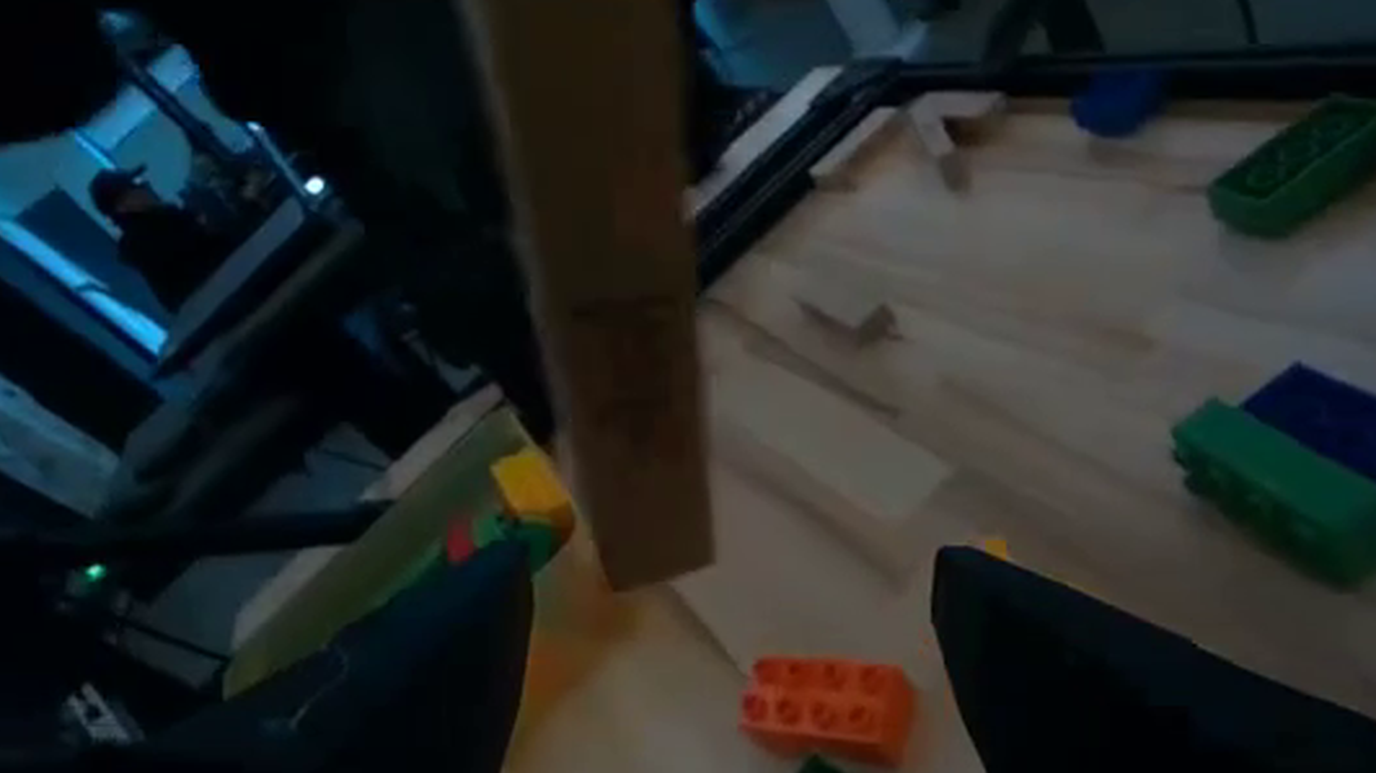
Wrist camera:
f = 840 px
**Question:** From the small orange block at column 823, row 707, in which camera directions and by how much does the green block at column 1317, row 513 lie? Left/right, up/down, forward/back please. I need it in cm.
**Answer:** 13.4 cm right, 8.0 cm up and 7.0 cm back

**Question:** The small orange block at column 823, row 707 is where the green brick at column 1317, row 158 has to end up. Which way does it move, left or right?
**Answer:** left

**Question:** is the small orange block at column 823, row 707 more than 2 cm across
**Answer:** yes

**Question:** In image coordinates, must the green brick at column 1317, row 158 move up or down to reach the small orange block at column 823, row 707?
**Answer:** down

